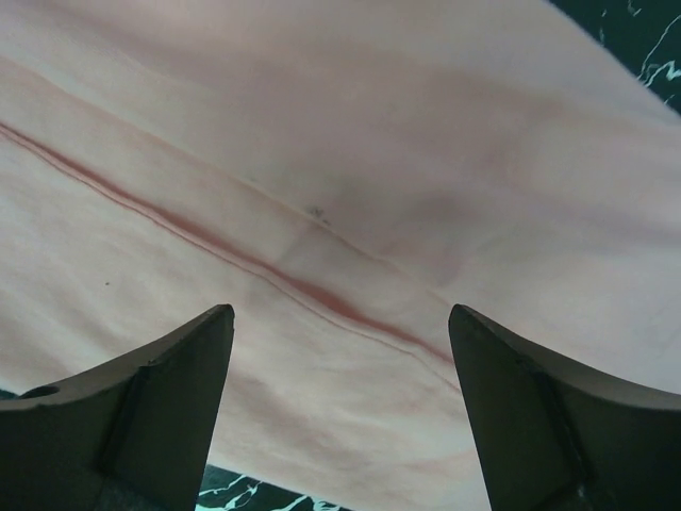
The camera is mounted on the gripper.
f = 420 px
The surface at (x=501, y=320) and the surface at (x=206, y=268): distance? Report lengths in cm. 12.5 centimeters
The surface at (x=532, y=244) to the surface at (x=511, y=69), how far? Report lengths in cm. 6.7 centimeters
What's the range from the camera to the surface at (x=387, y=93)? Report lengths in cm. 13.9 centimeters
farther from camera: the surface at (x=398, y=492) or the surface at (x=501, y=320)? the surface at (x=398, y=492)
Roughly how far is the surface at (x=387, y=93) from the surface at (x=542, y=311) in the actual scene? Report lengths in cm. 11.3 centimeters
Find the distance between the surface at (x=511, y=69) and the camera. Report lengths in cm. 13.9 centimeters
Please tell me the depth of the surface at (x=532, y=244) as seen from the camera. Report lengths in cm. 16.7 centimeters
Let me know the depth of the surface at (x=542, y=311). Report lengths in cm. 18.0 centimeters
